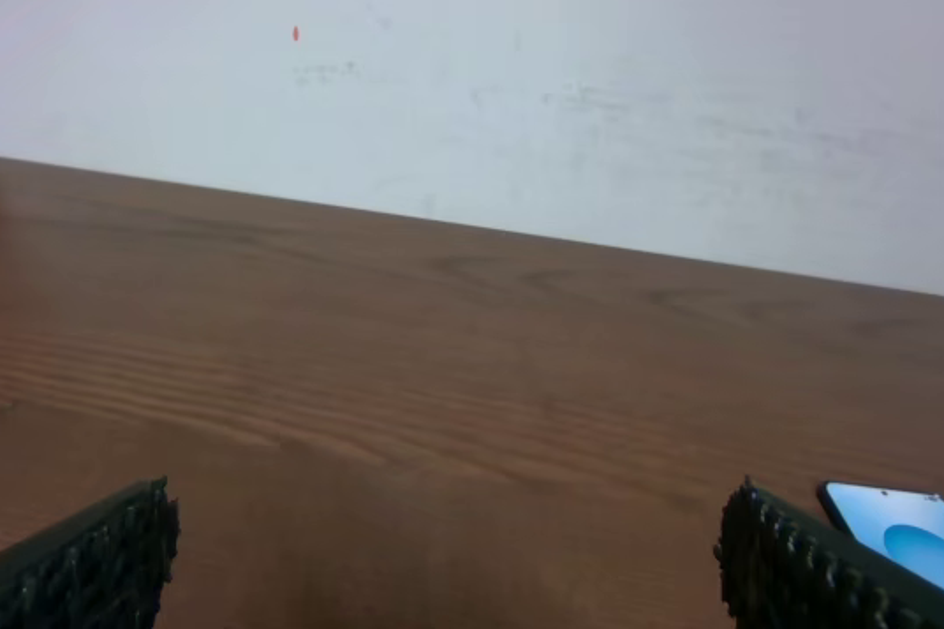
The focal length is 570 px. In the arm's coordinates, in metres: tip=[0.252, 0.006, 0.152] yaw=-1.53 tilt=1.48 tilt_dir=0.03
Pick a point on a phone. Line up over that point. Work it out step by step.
Phone: at (904, 522)
Going straight down, the gripper lands: below the image
Offset right in the image ≈ 0.275 m
Offset up in the image ≈ 0.149 m
Image right, in the arm's axes = (cos(yaw), sin(yaw)) = (cos(-1.53), sin(-1.53)) = (0.041, -0.999)
Image up, in the arm's axes = (-sin(yaw), cos(yaw)) = (0.999, 0.041)
Move = offset right × image right + offset up × image up = 0.275 × (0.041, -0.999) + 0.149 × (0.999, 0.041) = (0.160, -0.269) m
Target = tip + move = (0.252, 0.006) + (0.160, -0.269) = (0.412, -0.263) m
Distance to move = √(0.160² + (-0.269)²) = 0.313 m
Lined up already (within 0.02 m)? 0.313 ≥ 0.02, so no
